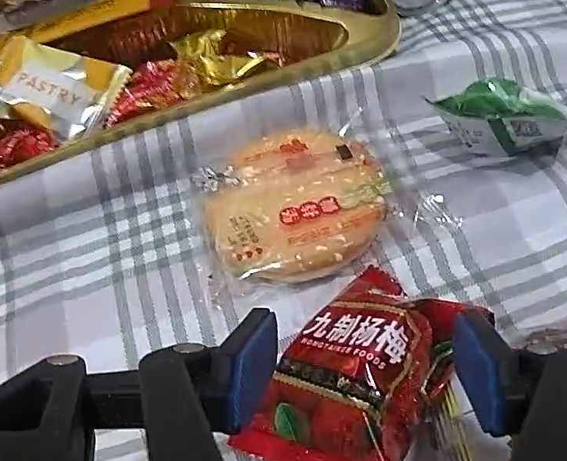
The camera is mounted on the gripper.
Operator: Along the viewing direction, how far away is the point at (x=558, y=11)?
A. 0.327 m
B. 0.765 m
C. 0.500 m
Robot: A
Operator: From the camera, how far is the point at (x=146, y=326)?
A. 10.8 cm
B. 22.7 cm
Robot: B
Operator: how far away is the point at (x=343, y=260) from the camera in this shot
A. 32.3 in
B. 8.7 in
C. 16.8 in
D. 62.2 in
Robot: B
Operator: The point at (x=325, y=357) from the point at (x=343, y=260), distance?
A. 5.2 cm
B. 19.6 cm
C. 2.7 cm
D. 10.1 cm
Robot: A
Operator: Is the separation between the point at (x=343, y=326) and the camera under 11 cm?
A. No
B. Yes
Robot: A
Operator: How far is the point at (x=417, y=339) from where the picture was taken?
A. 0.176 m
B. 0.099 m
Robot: A
